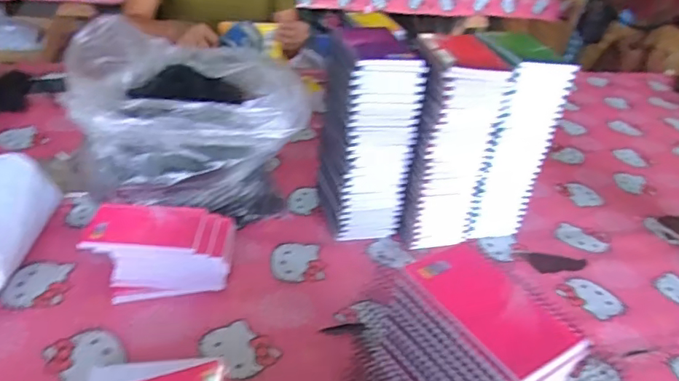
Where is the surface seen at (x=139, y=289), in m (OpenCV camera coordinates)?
(-0.242, 0.119, 0.650)

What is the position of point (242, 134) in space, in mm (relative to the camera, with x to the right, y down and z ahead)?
(-127, -73, 703)

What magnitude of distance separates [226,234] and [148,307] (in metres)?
0.13

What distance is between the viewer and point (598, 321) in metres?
0.71

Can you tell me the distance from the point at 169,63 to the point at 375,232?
0.39 metres

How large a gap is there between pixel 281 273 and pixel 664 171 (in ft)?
2.82

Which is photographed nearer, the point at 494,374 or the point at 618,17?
the point at 494,374

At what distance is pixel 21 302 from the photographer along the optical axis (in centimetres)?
62.5

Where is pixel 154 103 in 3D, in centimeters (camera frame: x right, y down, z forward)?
(-23.3, -10.9, 67.6)

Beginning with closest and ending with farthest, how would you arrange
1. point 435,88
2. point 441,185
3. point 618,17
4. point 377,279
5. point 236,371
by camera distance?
point 377,279, point 236,371, point 435,88, point 441,185, point 618,17

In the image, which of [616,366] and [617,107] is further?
[617,107]

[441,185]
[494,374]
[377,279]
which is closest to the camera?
[494,374]

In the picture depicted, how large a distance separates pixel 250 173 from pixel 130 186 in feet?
0.55

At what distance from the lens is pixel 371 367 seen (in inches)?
20.46

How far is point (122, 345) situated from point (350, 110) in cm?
37.7

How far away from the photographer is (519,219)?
0.83 meters

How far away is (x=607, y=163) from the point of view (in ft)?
3.65

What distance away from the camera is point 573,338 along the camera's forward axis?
411mm

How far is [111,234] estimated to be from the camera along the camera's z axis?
673 millimetres

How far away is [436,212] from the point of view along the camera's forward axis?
76.2cm

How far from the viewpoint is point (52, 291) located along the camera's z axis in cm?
64.9

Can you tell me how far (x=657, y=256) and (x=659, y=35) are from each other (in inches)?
63.97

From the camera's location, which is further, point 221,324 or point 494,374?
point 221,324
